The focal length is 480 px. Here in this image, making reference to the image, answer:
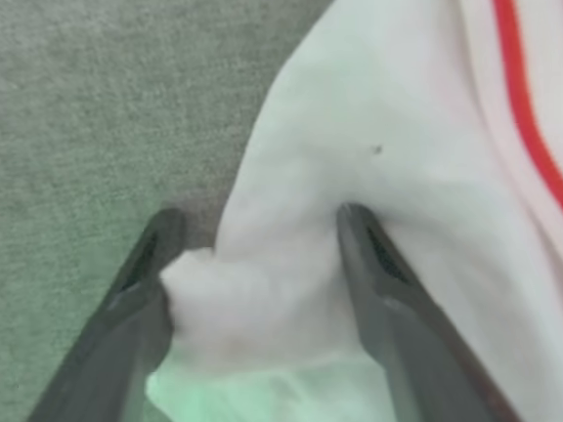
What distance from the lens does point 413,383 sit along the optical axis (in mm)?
71

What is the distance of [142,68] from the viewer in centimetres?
9.6

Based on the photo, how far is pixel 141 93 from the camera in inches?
3.81

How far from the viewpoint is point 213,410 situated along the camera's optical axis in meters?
0.109

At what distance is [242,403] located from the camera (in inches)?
4.24

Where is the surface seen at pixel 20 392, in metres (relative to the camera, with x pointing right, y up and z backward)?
(-0.060, -0.042, -0.113)

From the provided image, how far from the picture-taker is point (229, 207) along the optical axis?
98 millimetres

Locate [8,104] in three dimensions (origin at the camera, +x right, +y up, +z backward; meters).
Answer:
(-0.058, 0.022, -0.098)

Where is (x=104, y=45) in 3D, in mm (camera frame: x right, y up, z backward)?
(-37, 34, -95)

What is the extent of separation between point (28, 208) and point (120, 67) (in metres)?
0.037

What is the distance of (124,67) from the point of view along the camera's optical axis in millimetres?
96

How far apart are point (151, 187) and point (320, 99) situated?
4.0 cm

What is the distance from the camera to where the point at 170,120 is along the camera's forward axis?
9.8cm

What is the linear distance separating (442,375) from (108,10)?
0.089 metres

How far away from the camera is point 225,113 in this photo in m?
0.098
